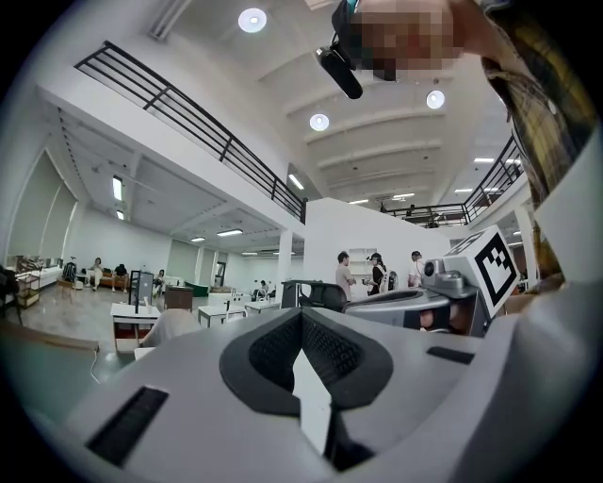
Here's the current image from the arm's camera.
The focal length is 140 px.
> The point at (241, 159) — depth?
About 275.2 cm.
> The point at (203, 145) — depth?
About 197.8 cm.
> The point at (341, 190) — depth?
About 770.4 cm.
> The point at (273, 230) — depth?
About 464.8 cm.
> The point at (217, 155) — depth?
About 224.3 cm.
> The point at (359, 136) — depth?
About 460.3 cm.
